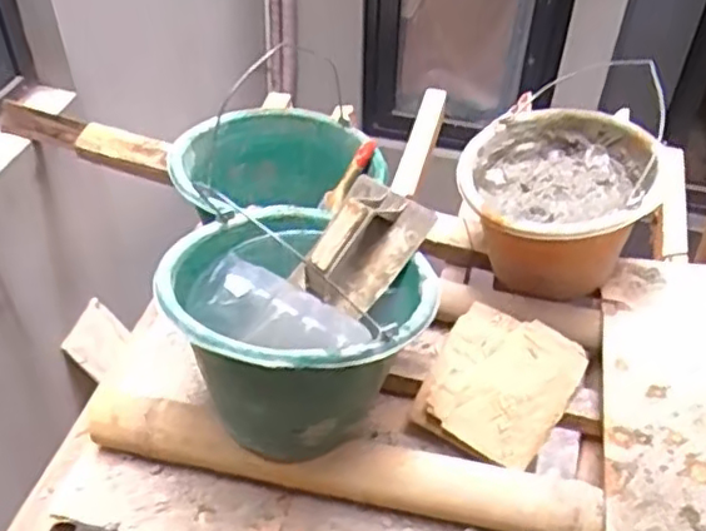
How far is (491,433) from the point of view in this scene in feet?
2.680

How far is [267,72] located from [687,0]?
4.019 feet

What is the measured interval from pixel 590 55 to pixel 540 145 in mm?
1298

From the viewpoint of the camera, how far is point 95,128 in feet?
3.842

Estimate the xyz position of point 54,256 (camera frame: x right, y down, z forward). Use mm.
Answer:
(-615, -19, 1554)

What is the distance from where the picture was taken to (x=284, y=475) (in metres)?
0.806

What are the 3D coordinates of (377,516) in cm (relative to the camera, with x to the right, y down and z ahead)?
(2.6, 26.3, 79.2)

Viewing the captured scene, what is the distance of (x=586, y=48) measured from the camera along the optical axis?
2.133 m

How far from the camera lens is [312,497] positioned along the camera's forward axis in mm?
807

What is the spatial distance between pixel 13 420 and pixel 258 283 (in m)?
1.068

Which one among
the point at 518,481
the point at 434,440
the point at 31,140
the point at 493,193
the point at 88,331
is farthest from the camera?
the point at 88,331

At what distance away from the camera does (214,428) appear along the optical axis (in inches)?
31.45

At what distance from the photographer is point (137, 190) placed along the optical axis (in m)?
1.467

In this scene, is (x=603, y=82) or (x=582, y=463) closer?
(x=582, y=463)

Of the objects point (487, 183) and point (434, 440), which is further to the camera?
point (487, 183)

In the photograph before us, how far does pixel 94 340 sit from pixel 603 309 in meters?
1.166

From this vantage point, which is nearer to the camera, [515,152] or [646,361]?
[646,361]

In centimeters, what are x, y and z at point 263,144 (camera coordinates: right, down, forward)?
(-12.5, -16.8, 105.0)

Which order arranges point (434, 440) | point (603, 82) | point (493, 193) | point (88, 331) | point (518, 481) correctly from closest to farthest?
1. point (518, 481)
2. point (434, 440)
3. point (493, 193)
4. point (88, 331)
5. point (603, 82)

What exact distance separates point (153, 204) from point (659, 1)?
143.8 centimetres

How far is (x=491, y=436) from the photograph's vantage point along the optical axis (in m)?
0.815

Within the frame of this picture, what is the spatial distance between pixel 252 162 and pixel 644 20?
4.778 feet

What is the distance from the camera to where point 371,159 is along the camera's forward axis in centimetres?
95.0
